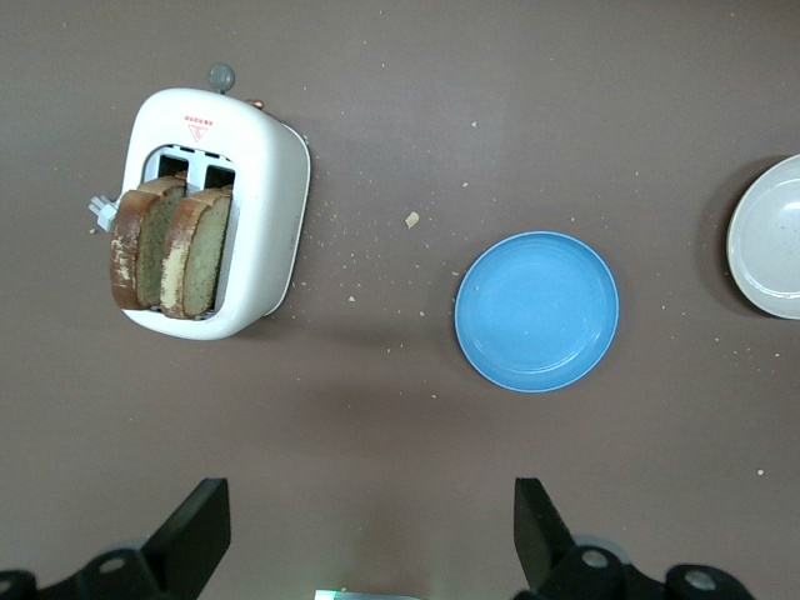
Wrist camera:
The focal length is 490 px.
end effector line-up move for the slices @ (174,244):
Left by 16.2 cm, up by 9.0 cm
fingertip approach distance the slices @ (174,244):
20.4 cm
